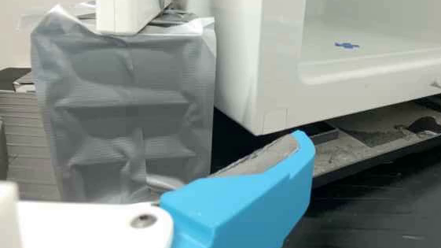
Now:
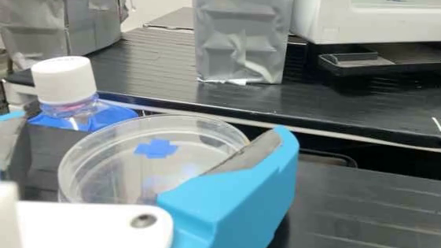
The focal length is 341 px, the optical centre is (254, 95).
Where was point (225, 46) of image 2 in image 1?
[108, 159]
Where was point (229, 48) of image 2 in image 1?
[115, 160]
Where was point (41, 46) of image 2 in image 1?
out of view
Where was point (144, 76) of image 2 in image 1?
out of view
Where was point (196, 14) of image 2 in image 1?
[47, 115]
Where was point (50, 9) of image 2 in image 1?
out of view
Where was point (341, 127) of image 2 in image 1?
out of view
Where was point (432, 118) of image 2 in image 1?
out of view
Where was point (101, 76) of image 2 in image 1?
out of view
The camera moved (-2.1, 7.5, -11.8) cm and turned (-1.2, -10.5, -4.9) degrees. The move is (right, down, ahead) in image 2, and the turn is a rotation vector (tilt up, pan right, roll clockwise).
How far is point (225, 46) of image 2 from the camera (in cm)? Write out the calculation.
In image 1: (108, 159)
Lens distortion: small
Corrected for the turn = (108, 159) rotated by (1.2, 10.5, 4.9) degrees = (173, 139)
Parallax in y = 139 − 46 = 93 px
Pixels from centre = 139 − 95 = 44 px
Depth = (focal length × move down − pixels from centre × move ahead) / parallax = (341 × 7.5 − 44 × (-11.8)) / 93 = (2557.5 − (-519.2)) / 93 = 3076.7 / 93 = 33.1 cm
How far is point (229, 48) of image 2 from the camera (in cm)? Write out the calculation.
In image 1: (115, 160)
Lens distortion: small
Corrected for the turn = (115, 160) rotated by (1.2, 10.5, 4.9) degrees = (179, 140)
Parallax in y = 140 − 48 = 92 px
Pixels from centre = 140 − 95 = 45 px
Depth = (focal length × move down − pixels from centre × move ahead) / parallax = (341 × 7.5 − 45 × (-11.8)) / 92 = (2557.5 − (-531)) / 92 = 3088.5 / 92 = 33.6 cm
